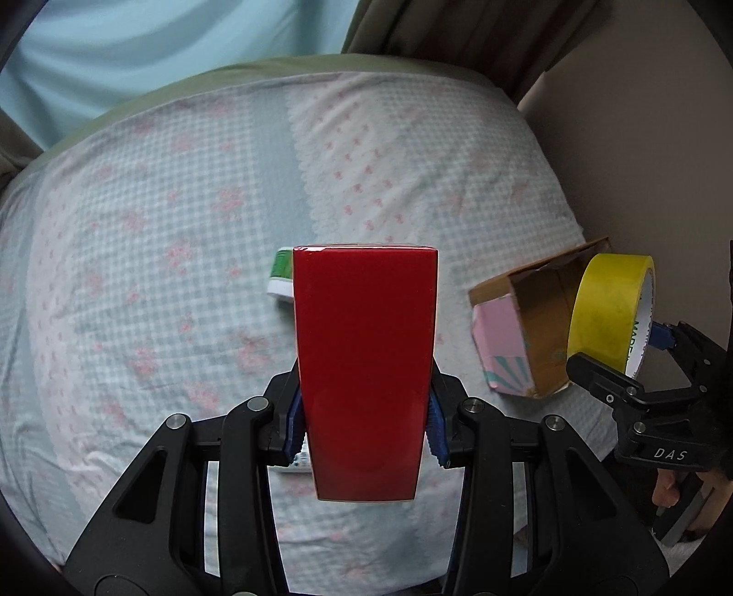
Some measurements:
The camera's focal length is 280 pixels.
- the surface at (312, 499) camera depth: 287 millimetres
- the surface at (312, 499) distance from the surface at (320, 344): 349 millimetres
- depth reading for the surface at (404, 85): 485 millimetres
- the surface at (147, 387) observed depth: 275 millimetres
